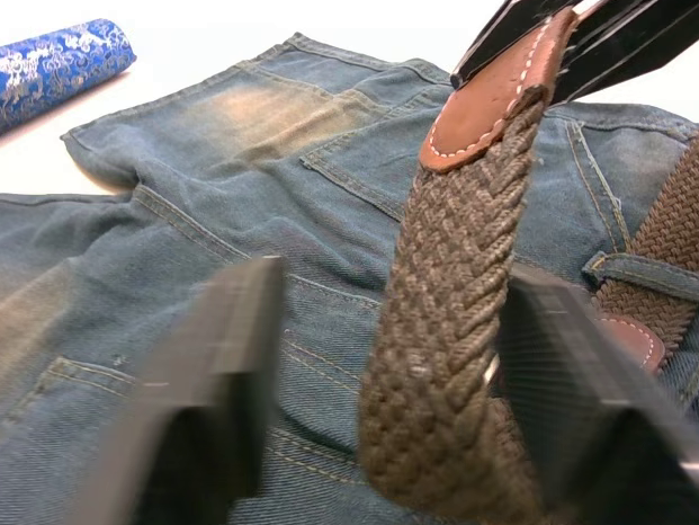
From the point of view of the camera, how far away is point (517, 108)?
3.19 inches

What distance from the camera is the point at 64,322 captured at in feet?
0.785

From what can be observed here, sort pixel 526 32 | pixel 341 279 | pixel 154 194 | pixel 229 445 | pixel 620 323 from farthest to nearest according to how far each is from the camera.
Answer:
pixel 154 194 > pixel 341 279 > pixel 620 323 > pixel 526 32 > pixel 229 445

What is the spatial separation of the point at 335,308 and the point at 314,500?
8.6 cm

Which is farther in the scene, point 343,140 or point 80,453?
point 343,140

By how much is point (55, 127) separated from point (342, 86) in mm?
305

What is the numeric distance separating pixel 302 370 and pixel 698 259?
0.172 meters

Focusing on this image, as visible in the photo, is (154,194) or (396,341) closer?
(396,341)

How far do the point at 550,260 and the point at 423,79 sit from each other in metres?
0.237

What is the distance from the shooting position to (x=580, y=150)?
275mm

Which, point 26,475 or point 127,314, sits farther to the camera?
point 127,314

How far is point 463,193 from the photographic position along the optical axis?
82mm

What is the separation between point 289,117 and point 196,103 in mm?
120

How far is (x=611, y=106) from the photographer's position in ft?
0.964

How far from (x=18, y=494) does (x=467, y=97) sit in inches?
8.70

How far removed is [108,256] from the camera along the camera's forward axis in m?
0.267

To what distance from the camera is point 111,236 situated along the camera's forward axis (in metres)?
0.280

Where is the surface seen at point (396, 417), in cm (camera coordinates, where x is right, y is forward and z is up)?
(0.7, 6.4, -2.2)

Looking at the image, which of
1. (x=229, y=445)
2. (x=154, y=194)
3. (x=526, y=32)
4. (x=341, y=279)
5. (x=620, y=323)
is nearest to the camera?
(x=229, y=445)

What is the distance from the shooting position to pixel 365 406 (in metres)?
0.071

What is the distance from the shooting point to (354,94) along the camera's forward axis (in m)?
0.388

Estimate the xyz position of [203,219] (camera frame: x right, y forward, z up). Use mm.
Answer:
(-93, 281, 28)

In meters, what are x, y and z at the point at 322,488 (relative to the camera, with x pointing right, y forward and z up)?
(-0.010, 0.160, -0.082)
